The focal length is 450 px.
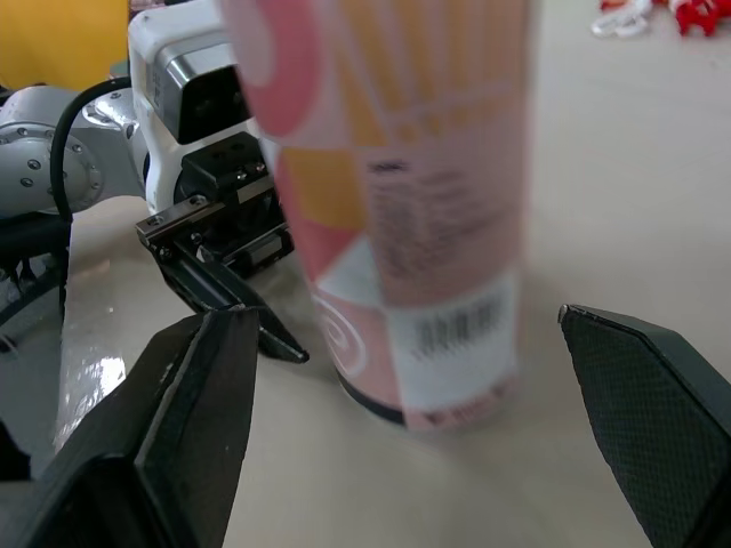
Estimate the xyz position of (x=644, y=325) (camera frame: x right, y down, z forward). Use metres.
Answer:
(0.050, 0.009, 0.079)

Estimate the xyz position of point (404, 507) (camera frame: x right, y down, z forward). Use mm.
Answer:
(11, 68, 130)

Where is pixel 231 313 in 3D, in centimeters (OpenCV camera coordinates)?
(-2.6, 0.7, 8.5)

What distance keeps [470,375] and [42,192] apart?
0.26m

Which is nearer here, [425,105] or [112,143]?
[425,105]

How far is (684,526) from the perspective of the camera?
64 mm

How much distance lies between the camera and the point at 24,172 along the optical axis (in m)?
0.24

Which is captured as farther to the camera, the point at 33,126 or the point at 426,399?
the point at 33,126

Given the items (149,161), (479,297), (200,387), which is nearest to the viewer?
(200,387)

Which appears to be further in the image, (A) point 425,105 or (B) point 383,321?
(B) point 383,321

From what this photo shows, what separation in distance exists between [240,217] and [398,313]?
122 millimetres

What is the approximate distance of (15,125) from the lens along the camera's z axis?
23.5 cm

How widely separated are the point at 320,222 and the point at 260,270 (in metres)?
0.13

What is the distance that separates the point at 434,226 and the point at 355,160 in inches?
0.87

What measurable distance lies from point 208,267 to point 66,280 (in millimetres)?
167

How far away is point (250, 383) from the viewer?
9.3 centimetres

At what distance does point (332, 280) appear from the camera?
0.386 feet

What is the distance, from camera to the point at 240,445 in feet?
0.27

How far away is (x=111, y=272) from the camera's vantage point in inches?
11.16

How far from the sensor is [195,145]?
0.649 ft

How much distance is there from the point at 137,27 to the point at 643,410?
0.19 m

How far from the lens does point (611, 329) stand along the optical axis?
83 millimetres

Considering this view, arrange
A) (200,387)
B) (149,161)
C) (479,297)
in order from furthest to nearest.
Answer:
(149,161), (479,297), (200,387)
